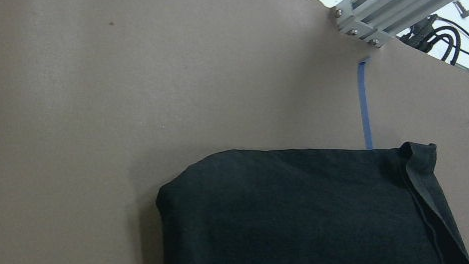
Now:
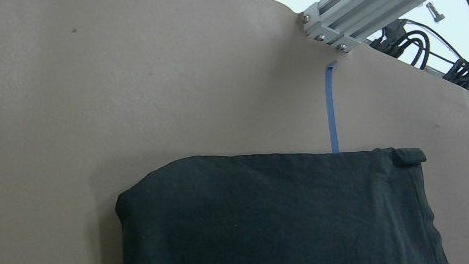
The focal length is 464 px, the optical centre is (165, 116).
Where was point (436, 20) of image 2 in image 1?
[463, 16]
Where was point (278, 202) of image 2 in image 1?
[315, 197]
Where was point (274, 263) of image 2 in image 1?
[312, 258]
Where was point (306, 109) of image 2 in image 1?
[340, 104]
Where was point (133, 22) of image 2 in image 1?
[168, 15]
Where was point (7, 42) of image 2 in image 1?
[47, 34]
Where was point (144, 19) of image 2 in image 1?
[179, 12]
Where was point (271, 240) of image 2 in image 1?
[309, 235]
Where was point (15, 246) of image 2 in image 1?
[59, 237]
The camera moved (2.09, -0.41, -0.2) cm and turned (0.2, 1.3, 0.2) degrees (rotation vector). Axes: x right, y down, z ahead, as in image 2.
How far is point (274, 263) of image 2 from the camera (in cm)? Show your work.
Match in image 1: (312, 258)
Lens distortion: small
Without the rotation = (312, 258) rotated by (-0.2, -1.3, -0.2) degrees = (301, 258)
Parallax in x = 301 - 274 = 27 px
Pixels from centre = 301 - 165 = 136 px
Depth = (focal length × move right - pixels from centre × move ahead) / parallax = (464 × 2.09 - 136 × (-0.2)) / 27 = (969.76 - (-27.2)) / 27 = 996.96 / 27 = 36.9 cm
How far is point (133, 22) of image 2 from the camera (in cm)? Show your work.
Match in image 1: (168, 15)
Lens distortion: small
Without the rotation = (168, 15) rotated by (-0.2, -1.3, -0.2) degrees = (157, 17)
Parallax in x = 157 - 133 = 24 px
Pixels from centre = 157 - 165 = -8 px
Depth = (focal length × move right - pixels from centre × move ahead) / parallax = (464 × 2.09 - (-8) × (-0.2)) / 24 = (969.76 - 1.6) / 24 = 968.16 / 24 = 40.3 cm
